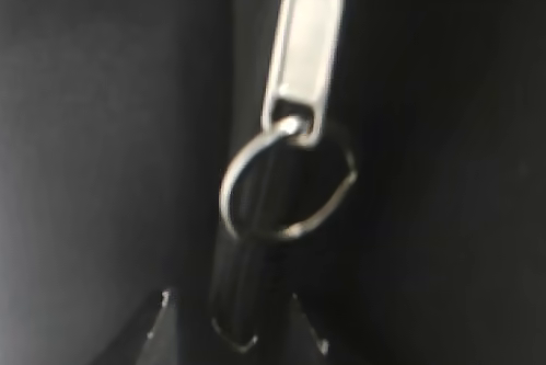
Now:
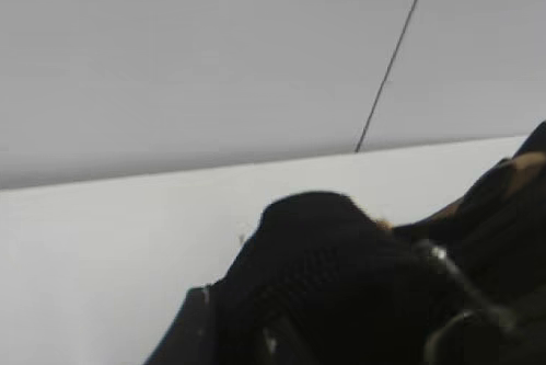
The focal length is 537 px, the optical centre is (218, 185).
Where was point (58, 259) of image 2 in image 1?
out of view
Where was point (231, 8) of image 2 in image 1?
out of view
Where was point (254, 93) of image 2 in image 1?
out of view
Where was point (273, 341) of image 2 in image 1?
on the gripper
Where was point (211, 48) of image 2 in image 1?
out of view
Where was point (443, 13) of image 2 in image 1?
out of view
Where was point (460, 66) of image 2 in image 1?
out of view
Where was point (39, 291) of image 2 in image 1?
out of view
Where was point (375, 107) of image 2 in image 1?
out of view
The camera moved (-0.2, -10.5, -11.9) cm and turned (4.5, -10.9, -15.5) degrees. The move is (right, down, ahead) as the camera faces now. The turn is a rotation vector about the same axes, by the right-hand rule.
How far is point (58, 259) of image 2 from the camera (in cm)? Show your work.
Same point in image 1: out of view, so can't triangulate
Depth ≈ 40.1 cm
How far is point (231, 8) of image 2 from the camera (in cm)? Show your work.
Same point in image 1: out of view, so can't triangulate
Depth ≈ 44.0 cm
